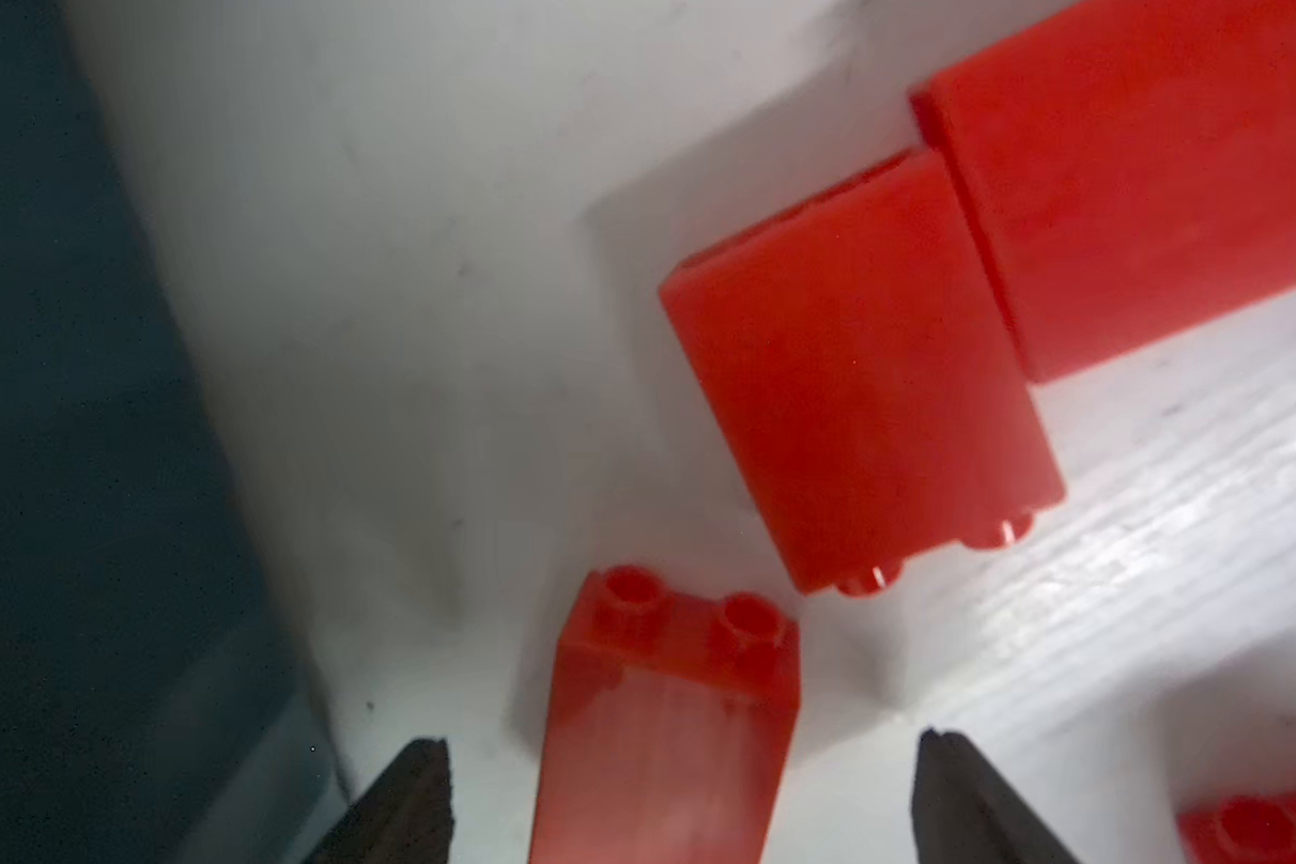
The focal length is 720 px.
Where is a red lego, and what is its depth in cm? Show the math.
Pixel: (678, 676)
Endpoints: (548, 711), (782, 771)
Apparent span = √((782 - 548)² + (771 - 711)²) = 242 px
True span ≈ 3.1 cm
Distance = focal length × true span / apparent span = 720 × 3.1 / 242 = 9.2 cm
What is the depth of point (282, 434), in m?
0.11
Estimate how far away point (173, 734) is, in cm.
8.2
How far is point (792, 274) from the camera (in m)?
0.07
